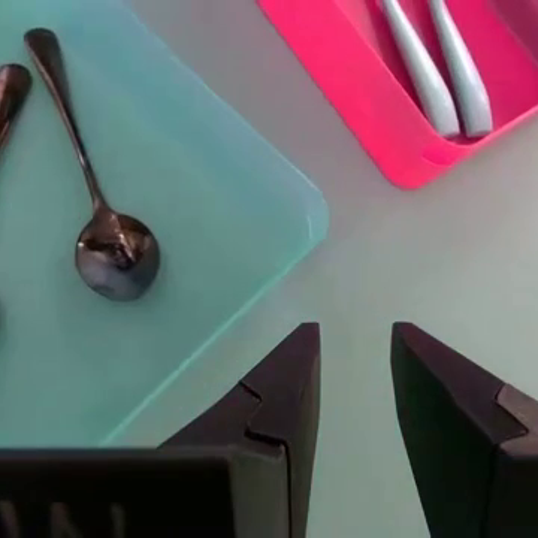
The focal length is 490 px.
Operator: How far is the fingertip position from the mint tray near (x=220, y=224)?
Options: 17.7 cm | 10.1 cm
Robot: 17.7 cm
